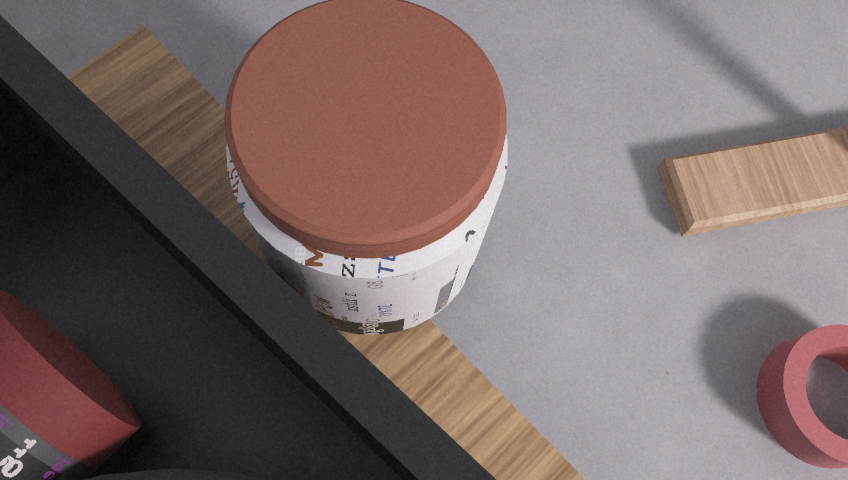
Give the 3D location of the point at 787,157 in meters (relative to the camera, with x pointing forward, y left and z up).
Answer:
(0.282, -0.141, 0.032)

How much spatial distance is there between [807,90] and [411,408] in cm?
23.4

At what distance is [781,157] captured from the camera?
0.924ft

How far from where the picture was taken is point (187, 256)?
0.190m

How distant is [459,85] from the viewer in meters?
0.189

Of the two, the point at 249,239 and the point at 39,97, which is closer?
the point at 39,97

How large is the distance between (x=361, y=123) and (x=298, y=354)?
0.060 metres

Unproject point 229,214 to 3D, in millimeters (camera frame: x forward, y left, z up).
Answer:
(274, 74, 10)

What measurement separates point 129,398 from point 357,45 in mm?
145

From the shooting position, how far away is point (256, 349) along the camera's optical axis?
254 millimetres

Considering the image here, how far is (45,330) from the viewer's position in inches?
8.91

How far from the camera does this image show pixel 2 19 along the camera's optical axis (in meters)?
0.211

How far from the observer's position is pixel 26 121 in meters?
0.256

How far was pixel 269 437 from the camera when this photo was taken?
0.245 metres

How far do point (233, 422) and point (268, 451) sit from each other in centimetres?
1.6

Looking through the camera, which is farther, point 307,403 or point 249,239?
point 249,239

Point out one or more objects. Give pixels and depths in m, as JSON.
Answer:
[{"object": "jar", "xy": [368, 158], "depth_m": 0.180}]

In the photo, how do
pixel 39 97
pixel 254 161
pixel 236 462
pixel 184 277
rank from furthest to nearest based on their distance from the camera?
1. pixel 184 277
2. pixel 236 462
3. pixel 39 97
4. pixel 254 161
